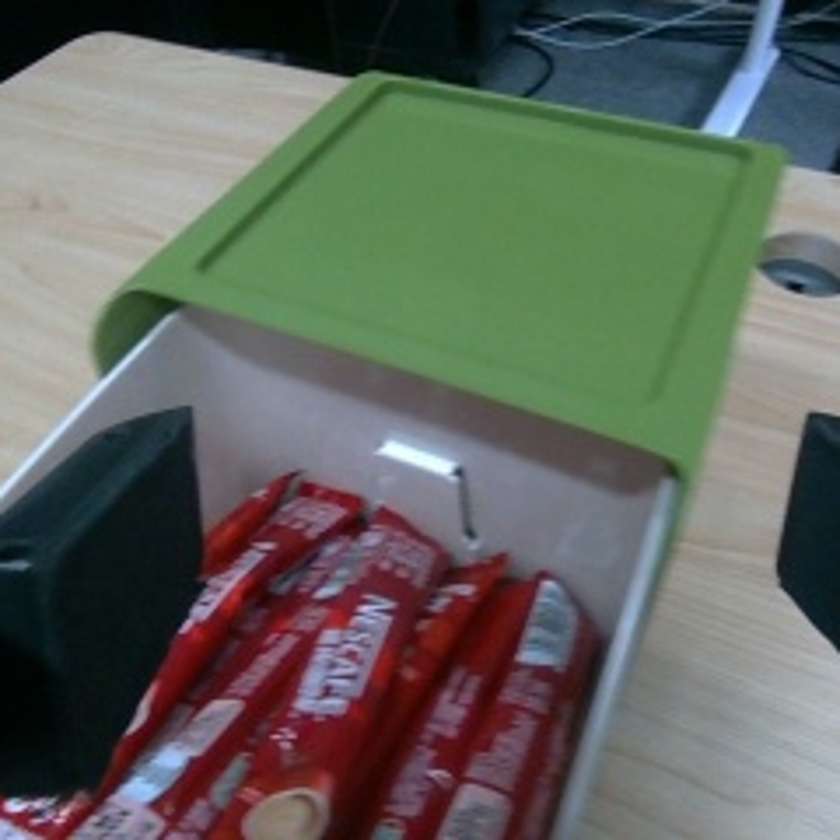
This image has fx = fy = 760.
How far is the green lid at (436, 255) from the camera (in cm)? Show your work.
True size ≈ 13.5 cm
Edges: (209, 213), (735, 311)
Size in pixels = √((735 - 209)² + (311 - 213)²) = 535 px
Distance = focal length × true size / size in pixels = 760 × 13.5 / 535 = 19.2 cm
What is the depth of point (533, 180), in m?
0.215
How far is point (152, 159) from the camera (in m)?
0.469
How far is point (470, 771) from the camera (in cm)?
16.6
